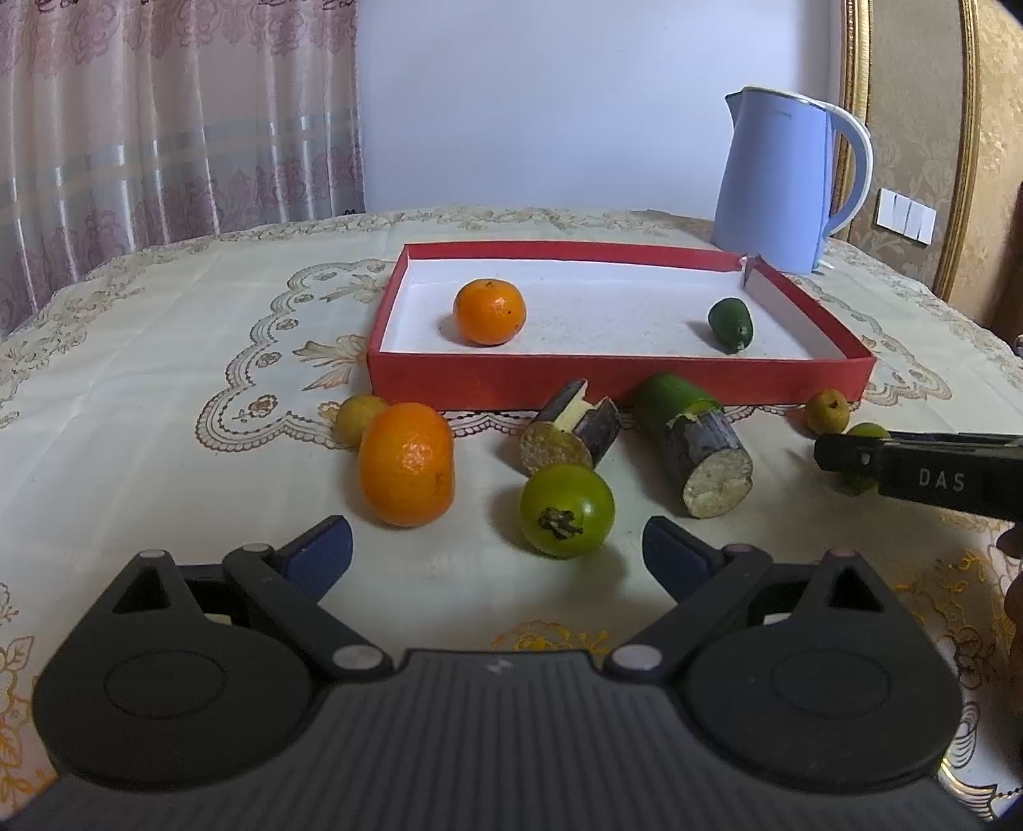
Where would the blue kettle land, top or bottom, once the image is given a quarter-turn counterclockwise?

top

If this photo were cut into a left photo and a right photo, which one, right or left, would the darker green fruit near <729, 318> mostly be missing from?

left

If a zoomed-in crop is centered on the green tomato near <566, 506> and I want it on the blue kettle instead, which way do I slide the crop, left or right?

right

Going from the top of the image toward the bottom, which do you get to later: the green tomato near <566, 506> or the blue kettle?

the green tomato

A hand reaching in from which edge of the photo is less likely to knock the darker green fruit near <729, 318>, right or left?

left

